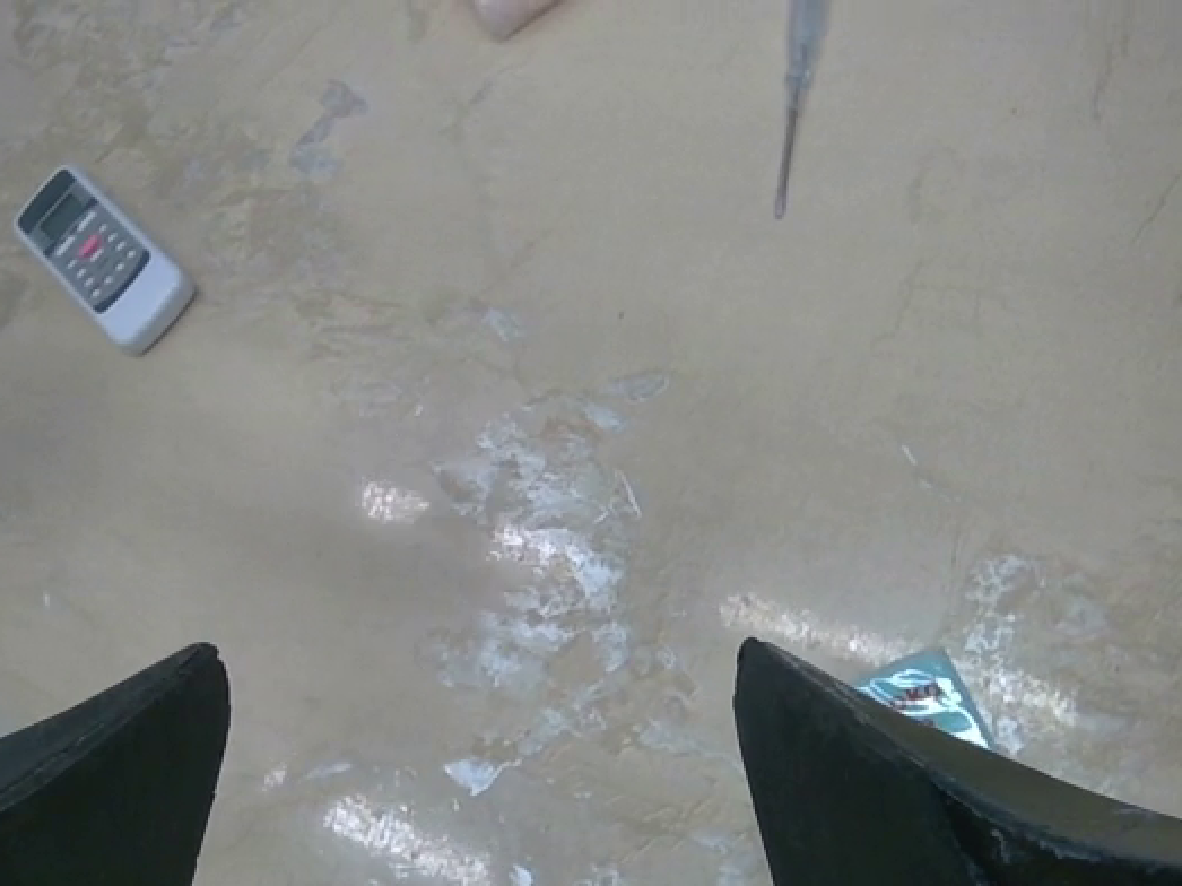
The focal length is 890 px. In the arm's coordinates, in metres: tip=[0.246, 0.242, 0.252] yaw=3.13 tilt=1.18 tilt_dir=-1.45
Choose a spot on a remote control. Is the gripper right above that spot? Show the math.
Remote control: at (98, 254)
Spot straight below the gripper: (664, 751)
Gap right in the picture ≈ -0.293 m
Gap up in the picture ≈ 0.276 m
Picture right, in the arm's axes = (cos(yaw), sin(yaw)) = (cos(3.13), sin(3.13)) = (-1.000, 0.012)
Picture up, in the arm's axes = (-sin(yaw), cos(yaw)) = (-0.012, -1.000)
Move = gap right × picture right + gap up × picture up = -0.293 × (-1.000, 0.012) + 0.276 × (-0.012, -1.000) = (0.290, -0.280) m
Goal = tip + move = (0.246, 0.242) + (0.290, -0.280) = (0.536, -0.038) m
Length of the move = √(0.290² + (-0.280)²) = 0.403 m
Lined up (within 0.02 m)? 0.403 ≥ 0.02, so no
